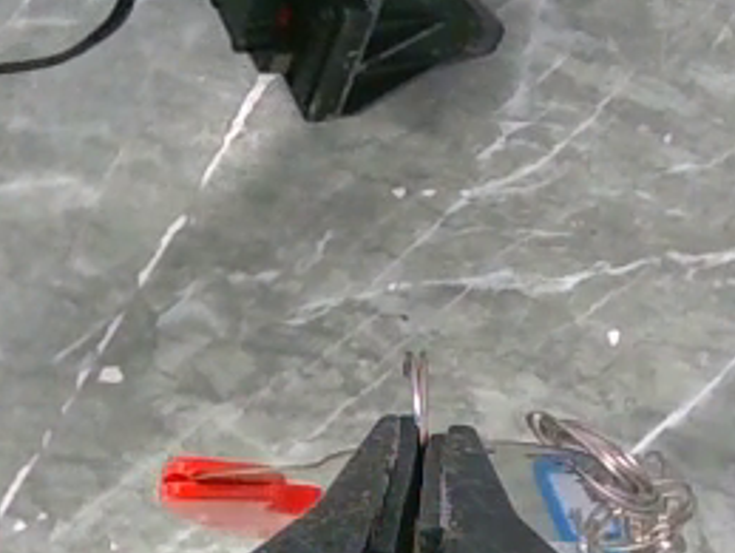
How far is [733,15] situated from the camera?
39.9 centimetres

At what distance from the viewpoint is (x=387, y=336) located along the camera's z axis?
1.277 ft

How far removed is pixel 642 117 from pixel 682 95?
17 millimetres

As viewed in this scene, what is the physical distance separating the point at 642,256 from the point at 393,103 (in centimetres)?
10.9

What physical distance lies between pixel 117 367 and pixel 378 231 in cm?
10.5

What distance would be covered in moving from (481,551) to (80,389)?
331 mm

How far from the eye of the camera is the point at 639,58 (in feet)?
1.317

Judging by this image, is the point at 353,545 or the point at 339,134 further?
the point at 339,134

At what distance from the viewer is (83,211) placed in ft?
1.407

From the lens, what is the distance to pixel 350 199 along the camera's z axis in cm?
40.8

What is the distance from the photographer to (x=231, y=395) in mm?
394

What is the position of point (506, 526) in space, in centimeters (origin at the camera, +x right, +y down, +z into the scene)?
(1.3, 2.3, 10.1)

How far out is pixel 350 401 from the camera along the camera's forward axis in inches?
15.14

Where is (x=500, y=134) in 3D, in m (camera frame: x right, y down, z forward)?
(0.049, -0.051, 0.403)

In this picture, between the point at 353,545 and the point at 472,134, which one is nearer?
the point at 353,545

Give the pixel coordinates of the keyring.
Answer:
(228, 480)

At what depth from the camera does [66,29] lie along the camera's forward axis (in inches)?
17.93
